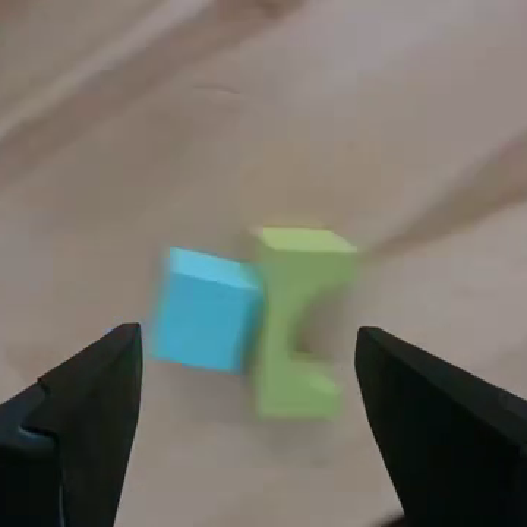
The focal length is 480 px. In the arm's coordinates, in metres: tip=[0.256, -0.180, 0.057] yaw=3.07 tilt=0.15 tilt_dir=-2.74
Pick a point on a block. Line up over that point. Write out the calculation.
Block: pixel (211, 290)
Spot straight below the gripper: (233, 289)
Gap right in the picture ~ -0.007 m
Gap up in the picture ~ 0.000 m
Picture right, in the arm's axes = (cos(yaw), sin(yaw)) = (cos(3.07), sin(3.07)) = (-0.997, 0.072)
Picture up, in the arm's axes = (-sin(yaw), cos(yaw)) = (-0.072, -0.997)
Move = gap right * picture right + gap up * picture up = -0.007 * (-0.997, 0.072) + 0.000 * (-0.072, -0.997) = (0.007, -0.001) m
New position = tip + move = (0.256, -0.180) + (0.007, -0.001) = (0.263, -0.181) m
Distance to move = sqrt(0.007**2 + (-0.001)**2) = 0.007 m
Already lined up (within 0.02 m)? 0.007 < 0.02, so yes
